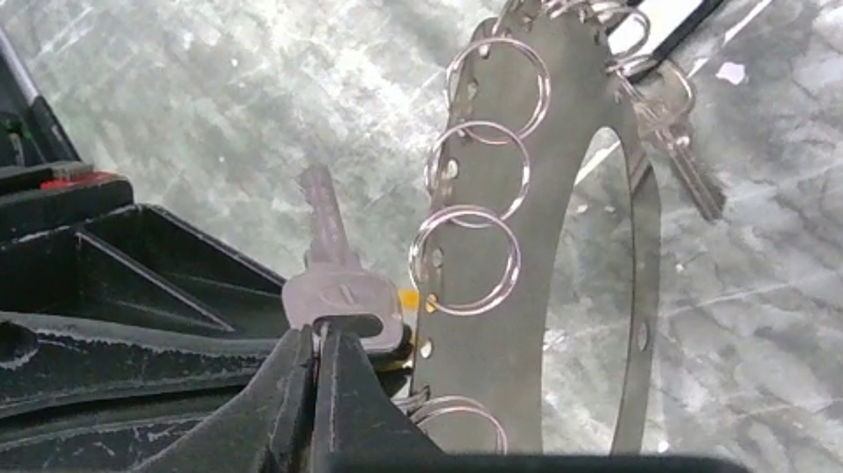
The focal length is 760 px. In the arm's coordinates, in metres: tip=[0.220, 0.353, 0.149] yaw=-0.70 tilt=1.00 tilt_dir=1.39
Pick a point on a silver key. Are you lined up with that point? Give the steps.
Silver key: pixel (337, 289)
Going straight down, the gripper lands at: (586, 290)
Gap right in the image ~ -0.011 m
Gap up in the image ~ 0.009 m
Image right, in the arm's axes = (cos(yaw), sin(yaw)) = (cos(-0.70), sin(-0.70)) = (0.765, -0.644)
Image up, in the arm's axes = (-sin(yaw), cos(yaw)) = (0.644, 0.765)
Move = gap right * image right + gap up * image up = -0.011 * (0.765, -0.644) + 0.009 * (0.644, 0.765) = (-0.003, 0.014) m
Target = tip + move = (0.220, 0.353) + (-0.003, 0.014) = (0.217, 0.367) m
Length of the move = sqrt((-0.003)**2 + 0.014**2) = 0.014 m
Lined up (within 0.02 m)? 0.014 < 0.02, so yes
